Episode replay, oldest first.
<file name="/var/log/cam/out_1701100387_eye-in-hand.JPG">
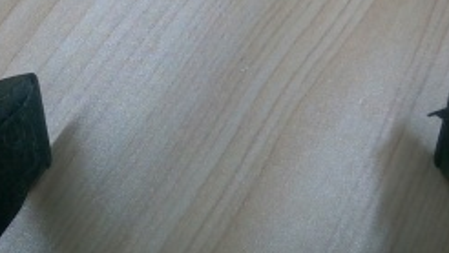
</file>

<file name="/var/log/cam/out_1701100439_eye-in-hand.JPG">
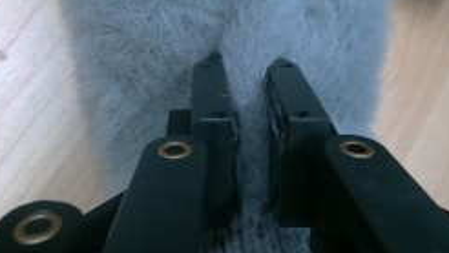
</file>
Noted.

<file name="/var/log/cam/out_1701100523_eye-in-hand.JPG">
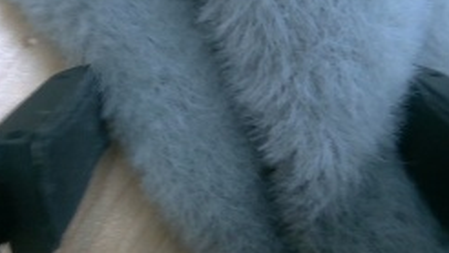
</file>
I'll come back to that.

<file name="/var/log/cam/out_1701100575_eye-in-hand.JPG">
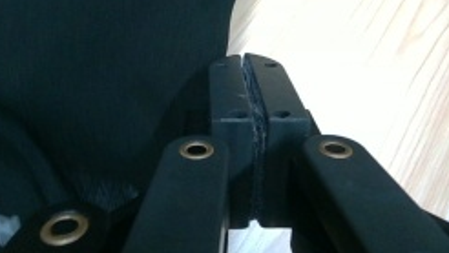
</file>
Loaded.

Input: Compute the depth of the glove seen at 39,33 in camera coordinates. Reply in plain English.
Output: The range from the camera to the glove seen at 39,33 is 0.096 m.
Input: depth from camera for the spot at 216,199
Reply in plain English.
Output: The spot at 216,199 appears at a camera distance of 0.064 m.
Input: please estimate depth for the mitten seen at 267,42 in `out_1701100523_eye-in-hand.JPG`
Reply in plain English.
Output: The estimated depth of the mitten seen at 267,42 in `out_1701100523_eye-in-hand.JPG` from the camera is 0.089 m.
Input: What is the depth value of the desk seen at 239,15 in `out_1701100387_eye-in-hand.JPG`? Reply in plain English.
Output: The estimated depth of the desk seen at 239,15 in `out_1701100387_eye-in-hand.JPG` from the camera is 0.109 m.
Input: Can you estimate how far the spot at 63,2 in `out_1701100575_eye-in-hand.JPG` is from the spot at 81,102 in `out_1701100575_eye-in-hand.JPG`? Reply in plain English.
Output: The distance separating the spot at 81,102 in `out_1701100575_eye-in-hand.JPG` and the spot at 63,2 in `out_1701100575_eye-in-hand.JPG` is roughly 0.026 m.
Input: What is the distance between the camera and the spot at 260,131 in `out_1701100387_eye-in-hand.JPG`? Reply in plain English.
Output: The z-distance from the camera to the spot at 260,131 in `out_1701100387_eye-in-hand.JPG` is 0.099 m.
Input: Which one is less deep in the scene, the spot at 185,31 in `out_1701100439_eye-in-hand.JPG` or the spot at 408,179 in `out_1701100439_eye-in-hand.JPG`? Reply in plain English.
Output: The nearer to the camera, of the spot at 185,31 in `out_1701100439_eye-in-hand.JPG` and the spot at 408,179 in `out_1701100439_eye-in-hand.JPG`, is the spot at 408,179 in `out_1701100439_eye-in-hand.JPG`.
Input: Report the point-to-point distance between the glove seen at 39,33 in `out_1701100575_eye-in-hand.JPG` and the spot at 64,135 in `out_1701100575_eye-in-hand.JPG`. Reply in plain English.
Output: The estimated distance from the spot at 64,135 in `out_1701100575_eye-in-hand.JPG` to the glove seen at 39,33 in `out_1701100575_eye-in-hand.JPG` is 0.026 m.
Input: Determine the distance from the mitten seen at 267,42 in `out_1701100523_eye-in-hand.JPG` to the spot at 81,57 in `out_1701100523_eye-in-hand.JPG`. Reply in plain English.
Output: From the mitten seen at 267,42 in `out_1701100523_eye-in-hand.JPG` to the spot at 81,57 in `out_1701100523_eye-in-hand.JPG` it is 0.043 m.
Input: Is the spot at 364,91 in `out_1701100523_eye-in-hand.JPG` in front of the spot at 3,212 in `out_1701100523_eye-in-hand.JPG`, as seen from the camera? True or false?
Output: false
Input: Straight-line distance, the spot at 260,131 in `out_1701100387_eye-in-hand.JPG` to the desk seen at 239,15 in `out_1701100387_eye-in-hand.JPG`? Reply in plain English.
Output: A straight line from the spot at 260,131 in `out_1701100387_eye-in-hand.JPG` to the desk seen at 239,15 in `out_1701100387_eye-in-hand.JPG` would be 0.034 m long.
